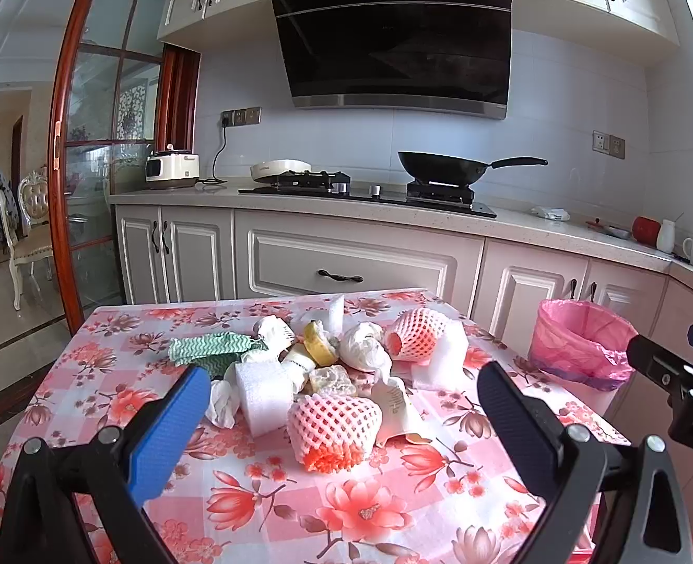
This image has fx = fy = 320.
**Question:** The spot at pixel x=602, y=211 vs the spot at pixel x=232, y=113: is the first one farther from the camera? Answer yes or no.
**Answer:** no

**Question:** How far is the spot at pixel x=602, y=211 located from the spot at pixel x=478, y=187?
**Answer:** roughly 23.0 inches

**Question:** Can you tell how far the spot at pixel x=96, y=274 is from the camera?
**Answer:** I'd say 52.4 inches.

